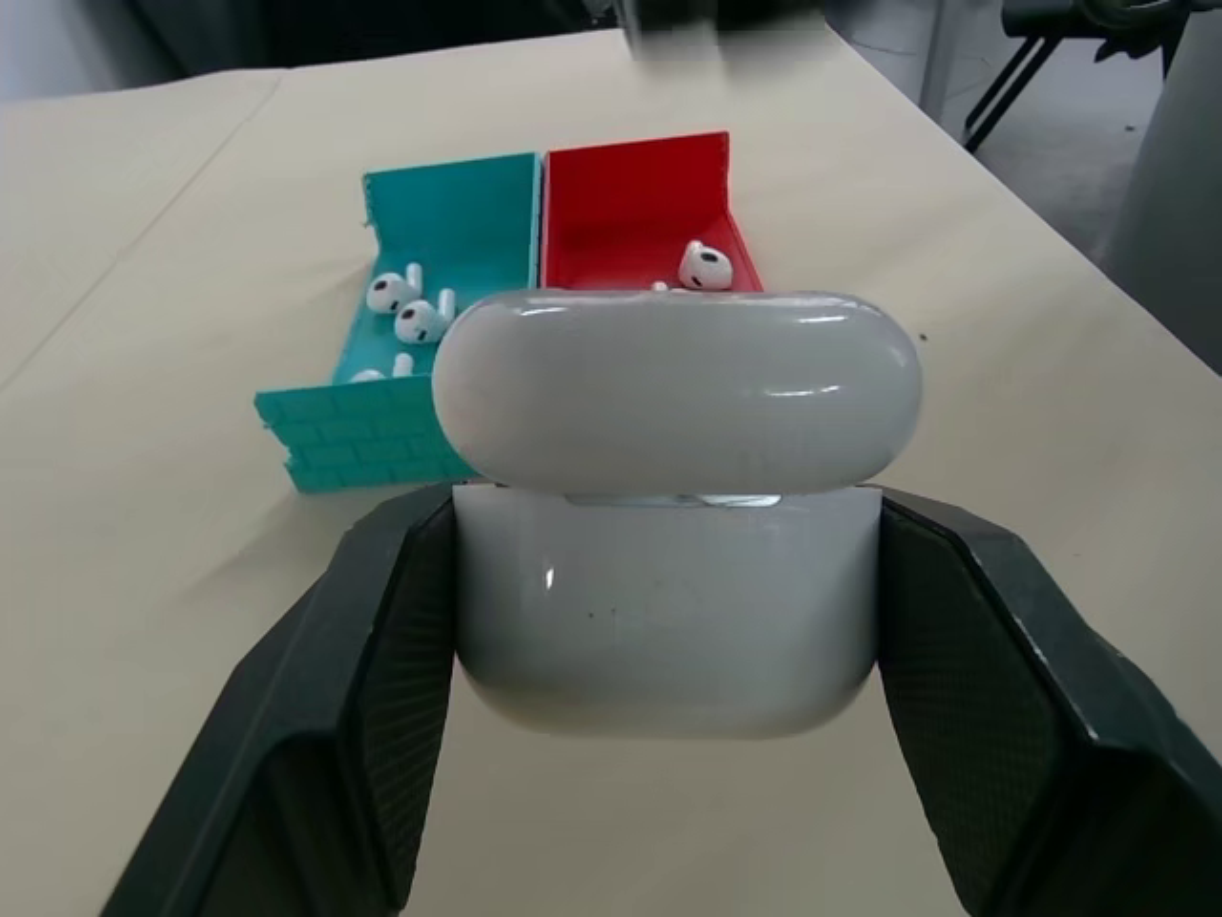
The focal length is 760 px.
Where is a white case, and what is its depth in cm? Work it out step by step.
Position in the image: (673, 518)
Edge pixels: (458, 611), (874, 613)
Size in pixels = √((874 - 458)² + (613 - 611)²) = 416 px
True size ≈ 4.7 cm
Depth = focal length · true size / size in pixels = 760 · 4.7 / 416 = 8.6 cm
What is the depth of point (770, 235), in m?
0.333
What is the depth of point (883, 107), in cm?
44.6
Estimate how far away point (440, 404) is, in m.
0.082
